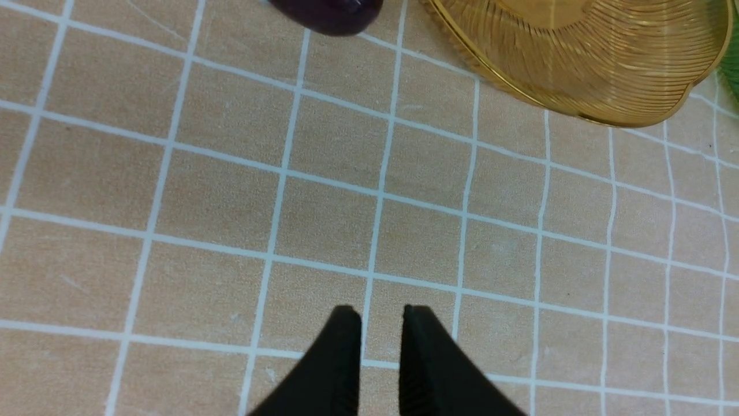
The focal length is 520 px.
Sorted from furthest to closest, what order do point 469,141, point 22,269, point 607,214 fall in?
point 607,214, point 469,141, point 22,269

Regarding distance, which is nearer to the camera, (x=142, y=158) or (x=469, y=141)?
(x=142, y=158)

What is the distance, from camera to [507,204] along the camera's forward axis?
275 mm

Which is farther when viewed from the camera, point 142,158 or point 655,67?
point 655,67

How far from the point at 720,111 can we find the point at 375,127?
0.867 feet

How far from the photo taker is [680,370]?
0.303 metres

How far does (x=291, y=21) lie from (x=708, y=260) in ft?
0.946

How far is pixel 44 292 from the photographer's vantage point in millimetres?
188

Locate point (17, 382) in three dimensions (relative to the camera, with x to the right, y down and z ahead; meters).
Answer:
(-0.122, 0.058, 0.179)

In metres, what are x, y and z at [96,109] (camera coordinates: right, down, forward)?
(-0.108, -0.041, 0.205)

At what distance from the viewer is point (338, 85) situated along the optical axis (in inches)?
9.81

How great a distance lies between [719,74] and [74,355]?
16.24 inches

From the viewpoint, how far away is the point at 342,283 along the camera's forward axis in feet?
0.761

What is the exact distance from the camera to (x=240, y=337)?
21.1 centimetres

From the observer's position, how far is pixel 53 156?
197 millimetres

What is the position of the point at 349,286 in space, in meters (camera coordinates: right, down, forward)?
(-0.010, 0.032, 0.233)

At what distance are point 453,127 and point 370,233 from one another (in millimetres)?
74

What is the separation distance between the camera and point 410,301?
9.58 inches

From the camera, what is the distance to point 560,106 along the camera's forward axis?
27.0cm

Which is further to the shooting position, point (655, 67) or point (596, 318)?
point (655, 67)

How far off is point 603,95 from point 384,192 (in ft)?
0.505

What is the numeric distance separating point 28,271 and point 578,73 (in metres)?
0.290

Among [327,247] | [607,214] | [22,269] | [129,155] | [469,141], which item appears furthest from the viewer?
[607,214]
